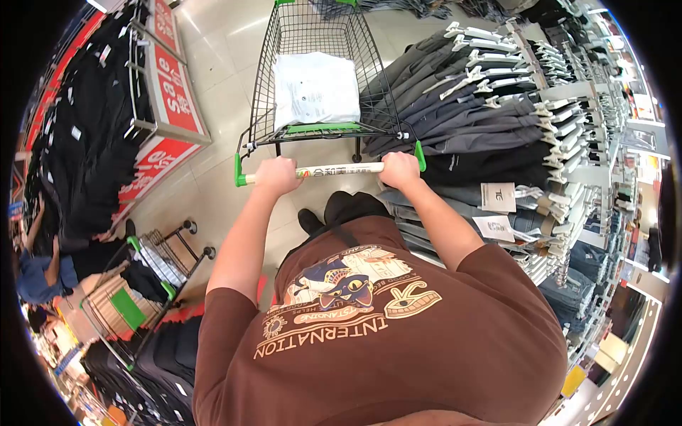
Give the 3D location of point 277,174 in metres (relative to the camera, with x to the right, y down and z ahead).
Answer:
(-0.148, -0.096, 0.474)

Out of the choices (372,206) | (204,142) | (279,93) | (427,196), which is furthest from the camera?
(204,142)

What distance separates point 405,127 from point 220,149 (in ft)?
4.14

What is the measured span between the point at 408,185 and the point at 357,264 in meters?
0.25

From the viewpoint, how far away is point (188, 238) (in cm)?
122.3

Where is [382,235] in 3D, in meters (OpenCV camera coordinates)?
(0.108, 0.051, 0.590)

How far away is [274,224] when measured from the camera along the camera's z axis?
1.36 metres

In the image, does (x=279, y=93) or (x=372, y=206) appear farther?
(x=279, y=93)

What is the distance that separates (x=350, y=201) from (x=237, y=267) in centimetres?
45.1

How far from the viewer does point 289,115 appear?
847mm

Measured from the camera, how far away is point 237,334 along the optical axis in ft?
0.84

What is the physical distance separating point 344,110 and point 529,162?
0.80 meters

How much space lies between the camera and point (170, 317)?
0.94 meters

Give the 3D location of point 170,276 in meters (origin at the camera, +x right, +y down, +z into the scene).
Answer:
(-0.846, 0.292, 0.789)

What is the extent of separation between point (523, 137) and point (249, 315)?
2.068 feet

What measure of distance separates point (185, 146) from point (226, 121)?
0.46 meters

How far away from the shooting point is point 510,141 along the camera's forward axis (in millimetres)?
365

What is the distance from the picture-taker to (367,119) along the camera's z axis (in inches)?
38.99

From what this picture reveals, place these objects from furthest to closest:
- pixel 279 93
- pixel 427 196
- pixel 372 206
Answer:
1. pixel 279 93
2. pixel 372 206
3. pixel 427 196

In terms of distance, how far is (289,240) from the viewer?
4.496 ft

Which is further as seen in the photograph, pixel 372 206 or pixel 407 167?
pixel 372 206

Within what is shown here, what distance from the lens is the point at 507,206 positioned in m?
0.43
